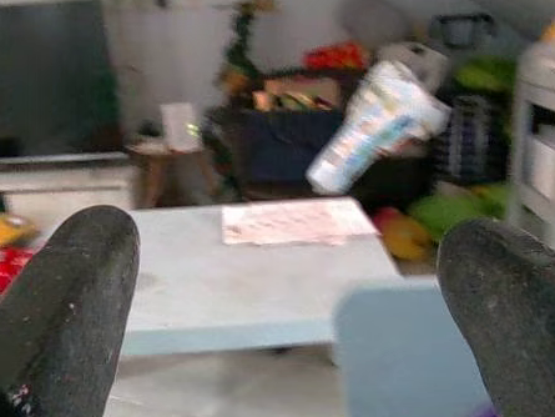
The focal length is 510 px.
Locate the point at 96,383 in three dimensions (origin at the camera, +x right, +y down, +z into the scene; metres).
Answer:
(-0.027, 0.026, 0.076)

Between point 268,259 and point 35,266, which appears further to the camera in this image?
point 268,259

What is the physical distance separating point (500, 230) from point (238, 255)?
3.024 ft

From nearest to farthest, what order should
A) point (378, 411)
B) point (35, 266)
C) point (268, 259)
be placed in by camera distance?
point (35, 266)
point (378, 411)
point (268, 259)

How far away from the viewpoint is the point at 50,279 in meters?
0.07

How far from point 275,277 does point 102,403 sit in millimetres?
850

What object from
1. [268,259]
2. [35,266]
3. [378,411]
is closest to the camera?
[35,266]

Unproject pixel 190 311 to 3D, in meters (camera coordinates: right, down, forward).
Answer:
(-0.147, 0.172, 0.844)

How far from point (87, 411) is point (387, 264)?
0.92m

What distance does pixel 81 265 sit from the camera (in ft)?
0.24

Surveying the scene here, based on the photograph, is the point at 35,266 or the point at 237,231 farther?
the point at 237,231

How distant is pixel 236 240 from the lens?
41.94 inches

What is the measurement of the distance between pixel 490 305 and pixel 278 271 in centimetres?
86.5

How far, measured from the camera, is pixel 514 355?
0.259 ft

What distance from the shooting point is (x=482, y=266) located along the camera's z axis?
0.09 m

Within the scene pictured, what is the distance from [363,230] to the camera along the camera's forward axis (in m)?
1.08

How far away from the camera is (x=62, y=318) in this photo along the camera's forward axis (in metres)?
0.06

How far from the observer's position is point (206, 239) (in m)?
1.07

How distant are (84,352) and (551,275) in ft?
0.22

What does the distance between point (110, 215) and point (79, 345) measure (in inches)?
1.24

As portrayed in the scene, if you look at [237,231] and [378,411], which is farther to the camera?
[237,231]

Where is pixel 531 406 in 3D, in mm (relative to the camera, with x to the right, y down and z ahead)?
(37, 29, 76)

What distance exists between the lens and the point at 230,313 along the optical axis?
83.8 cm
